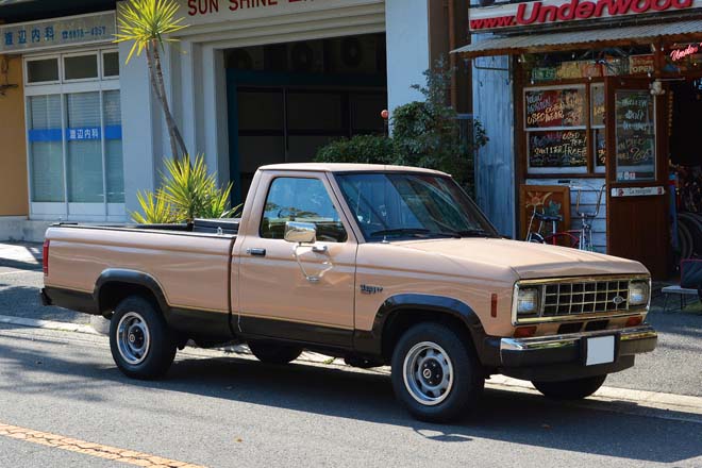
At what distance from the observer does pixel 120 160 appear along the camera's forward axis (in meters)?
22.0

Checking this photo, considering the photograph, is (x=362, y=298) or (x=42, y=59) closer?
(x=362, y=298)

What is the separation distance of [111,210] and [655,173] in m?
11.8

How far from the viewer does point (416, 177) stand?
8.94 metres

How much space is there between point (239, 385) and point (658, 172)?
7188 mm

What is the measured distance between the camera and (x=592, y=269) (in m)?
7.70

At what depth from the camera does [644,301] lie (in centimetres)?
808

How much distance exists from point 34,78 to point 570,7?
13387 millimetres

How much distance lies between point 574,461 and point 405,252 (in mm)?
1898

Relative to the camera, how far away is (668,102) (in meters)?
14.3

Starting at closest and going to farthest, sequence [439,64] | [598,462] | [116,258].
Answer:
[598,462]
[116,258]
[439,64]

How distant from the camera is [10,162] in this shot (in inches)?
938

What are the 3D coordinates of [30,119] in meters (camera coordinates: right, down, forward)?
(-6.79, -2.42, 23.58)

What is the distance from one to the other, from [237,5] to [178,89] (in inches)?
93.3

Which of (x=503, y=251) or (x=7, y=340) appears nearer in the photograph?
(x=503, y=251)

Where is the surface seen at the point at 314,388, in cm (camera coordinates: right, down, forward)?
(-30, 128, 924)

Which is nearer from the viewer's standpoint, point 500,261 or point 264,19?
point 500,261

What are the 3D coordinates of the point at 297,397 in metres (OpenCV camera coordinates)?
(-0.43, 1.29, 8.83)

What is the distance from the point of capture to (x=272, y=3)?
59.8 ft

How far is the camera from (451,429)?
24.8 feet

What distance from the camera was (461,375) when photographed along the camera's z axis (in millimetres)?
7449

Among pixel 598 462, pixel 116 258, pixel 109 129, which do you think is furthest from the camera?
pixel 109 129

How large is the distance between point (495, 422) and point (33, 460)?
313 cm
